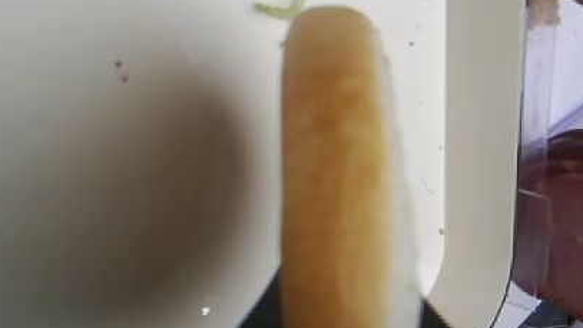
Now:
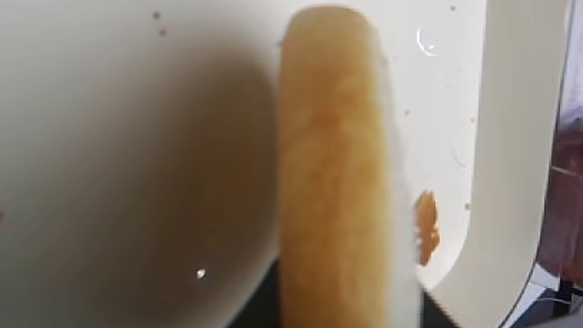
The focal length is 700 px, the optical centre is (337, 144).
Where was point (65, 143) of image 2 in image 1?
[35, 184]
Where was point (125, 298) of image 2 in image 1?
[99, 327]
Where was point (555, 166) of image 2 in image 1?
[522, 189]
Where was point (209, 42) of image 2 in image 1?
[171, 85]
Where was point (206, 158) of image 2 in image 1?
[173, 192]
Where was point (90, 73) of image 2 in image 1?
[58, 119]
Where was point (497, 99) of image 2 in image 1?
[463, 127]
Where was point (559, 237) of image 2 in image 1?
[532, 257]
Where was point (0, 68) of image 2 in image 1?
out of view
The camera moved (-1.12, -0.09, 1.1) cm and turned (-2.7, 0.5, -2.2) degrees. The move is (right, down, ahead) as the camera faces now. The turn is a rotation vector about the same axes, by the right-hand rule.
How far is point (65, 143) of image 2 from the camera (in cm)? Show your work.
In image 1: (35, 184)
Lens distortion: small
Corrected for the turn = (35, 184) rotated by (2.7, -0.5, 2.2) degrees = (27, 139)
Parallax in x = 27 − 65 = -38 px
Pixels from centre = 27 − 337 = -310 px
Depth = (focal length × move right − pixels from centre × move ahead) ÷ parallax = (700 × (-1.12) − (-310) × 1.1) ÷ (-38) = (-784 − (-341)) ÷ (-38) = -443 ÷ (-38) = 11.7 cm
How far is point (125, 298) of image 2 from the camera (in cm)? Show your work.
In image 1: (99, 327)
Lens distortion: small
Corrected for the turn = (99, 327) rotated by (2.7, -0.5, 2.2) degrees = (89, 283)
Parallax in x = 89 − 125 = -36 px
Pixels from centre = 89 − 337 = -248 px
Depth = (focal length × move right − pixels from centre × move ahead) ÷ parallax = (700 × (-1.12) − (-248) × 1.1) ÷ (-36) = (-784 − (-272.8)) ÷ (-36) = -511.2 ÷ (-36) = 14.2 cm
